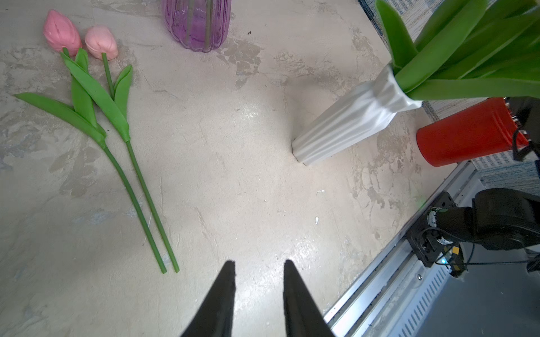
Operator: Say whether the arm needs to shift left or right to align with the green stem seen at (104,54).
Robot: For the green stem seen at (104,54), it's left.
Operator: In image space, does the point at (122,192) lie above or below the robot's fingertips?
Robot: The point at (122,192) appears above the robot's fingertips in the 2D image.
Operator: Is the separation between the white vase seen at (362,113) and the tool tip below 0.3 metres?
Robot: yep
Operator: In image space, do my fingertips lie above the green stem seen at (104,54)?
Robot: Nope.
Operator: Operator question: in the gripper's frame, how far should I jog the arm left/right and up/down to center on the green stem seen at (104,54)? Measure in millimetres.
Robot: Go 213 millimetres left and 96 millimetres up.
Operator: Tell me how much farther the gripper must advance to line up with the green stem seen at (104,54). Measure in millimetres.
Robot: I'd say 229 millimetres.
